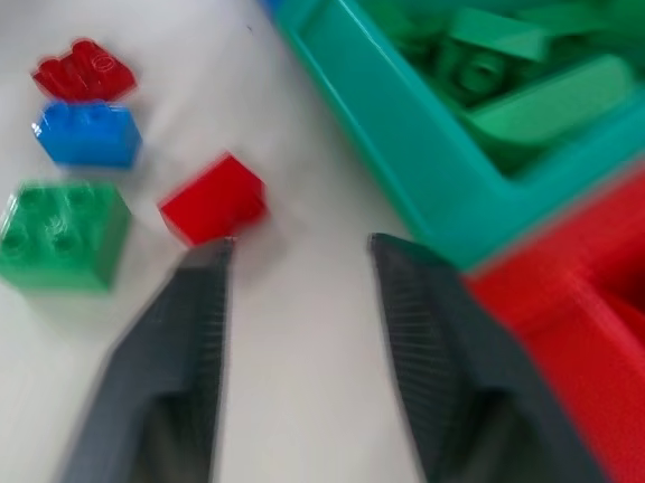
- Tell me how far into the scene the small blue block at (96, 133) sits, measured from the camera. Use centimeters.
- 17.2 centimeters
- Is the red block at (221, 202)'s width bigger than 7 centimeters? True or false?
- False
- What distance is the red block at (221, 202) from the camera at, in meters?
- 0.159 meters
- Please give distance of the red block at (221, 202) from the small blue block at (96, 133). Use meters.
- 0.059 meters
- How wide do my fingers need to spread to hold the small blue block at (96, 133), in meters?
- 0.025 meters
